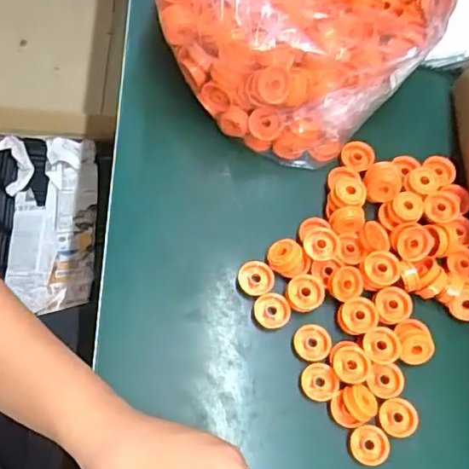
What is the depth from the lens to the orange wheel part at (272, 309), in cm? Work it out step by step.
Edges: (252, 311), (291, 311)
True span across the view ~ 2.8 cm
Span in the image = 291 - 252 = 39 px
Focal length ~ 560 px
Distance from the camera = focal length * true span / span in the image = 560 * 2.8 / 39 = 40.2 cm
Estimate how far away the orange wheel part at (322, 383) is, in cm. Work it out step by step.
Edges: (319, 363), (319, 403)
True span across the view ~ 2.8 cm
Span in the image = 403 - 363 = 40 px
Distance from the camera = focal length * true span / span in the image = 560 * 2.8 / 40 = 39.2 cm
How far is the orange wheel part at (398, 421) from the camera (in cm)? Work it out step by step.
Edges: (398, 397), (398, 439)
True span across the view ~ 2.9 cm
Span in the image = 439 - 397 = 42 px
Distance from the camera = focal length * true span / span in the image = 560 * 2.9 / 42 = 38.7 cm
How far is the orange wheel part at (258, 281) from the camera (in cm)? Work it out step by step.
Edges: (236, 279), (275, 279)
True span across the view ~ 2.9 cm
Span in the image = 275 - 236 = 39 px
Distance from the camera = focal length * true span / span in the image = 560 * 2.9 / 39 = 41.6 cm
